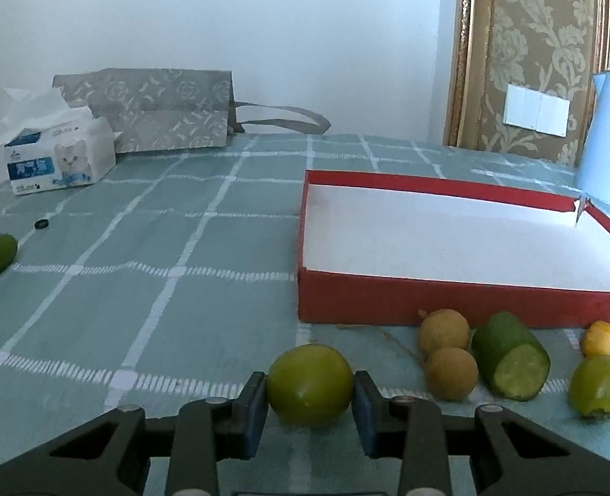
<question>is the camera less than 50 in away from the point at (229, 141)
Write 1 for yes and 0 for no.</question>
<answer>1</answer>
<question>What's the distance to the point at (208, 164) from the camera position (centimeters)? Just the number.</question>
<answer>49.8</answer>
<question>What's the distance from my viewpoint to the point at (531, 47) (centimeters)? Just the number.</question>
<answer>67.6</answer>
